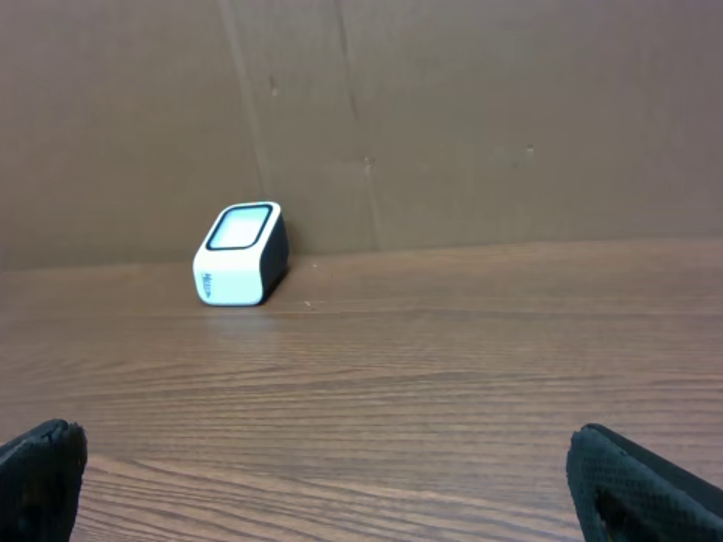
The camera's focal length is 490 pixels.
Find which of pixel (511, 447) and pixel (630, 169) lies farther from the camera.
Pixel (630, 169)
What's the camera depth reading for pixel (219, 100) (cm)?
Around 62.2 centimeters
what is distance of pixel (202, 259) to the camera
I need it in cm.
Around 56.5 centimeters
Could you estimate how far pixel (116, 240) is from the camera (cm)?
Around 77.8 centimeters
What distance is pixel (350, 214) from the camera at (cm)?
Around 64.7 centimeters
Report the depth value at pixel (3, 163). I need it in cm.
Around 77.1 centimeters
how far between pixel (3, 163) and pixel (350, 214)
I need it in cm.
Around 59.9 centimeters
